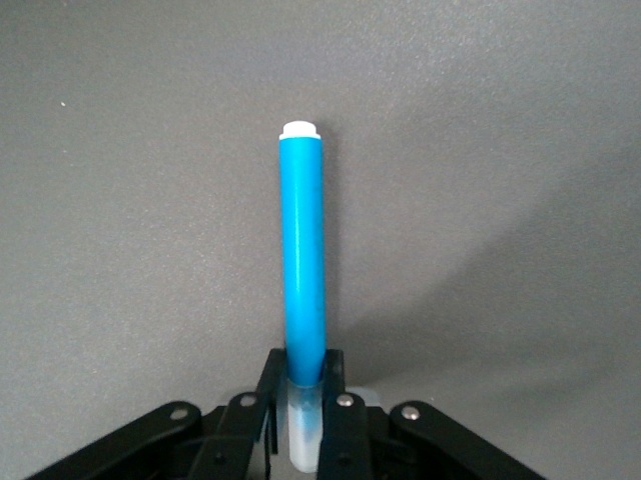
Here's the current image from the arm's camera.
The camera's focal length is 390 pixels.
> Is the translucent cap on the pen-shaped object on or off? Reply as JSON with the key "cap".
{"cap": "on"}
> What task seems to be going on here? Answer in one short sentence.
A gripper seems to be picking up or holding a marker.
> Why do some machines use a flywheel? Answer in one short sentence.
A flywheel stores spinning energy and helps keep the machine's speed steady.
> Identify the one closer to the camera: the point at column 101, row 391 or the blue marker at column 301, row 260. Reply in plain English.
When the point at column 101, row 391 and the blue marker at column 301, row 260 are compared by distance to the camera, the closer is the blue marker at column 301, row 260.
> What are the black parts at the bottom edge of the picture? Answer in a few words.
The gripper's fingers
> Say the depth of the point at column 351, row 158. [inches] No need to be exact. Reply in plain English.
The camera is separated from the point at column 351, row 158 by 6 inches.
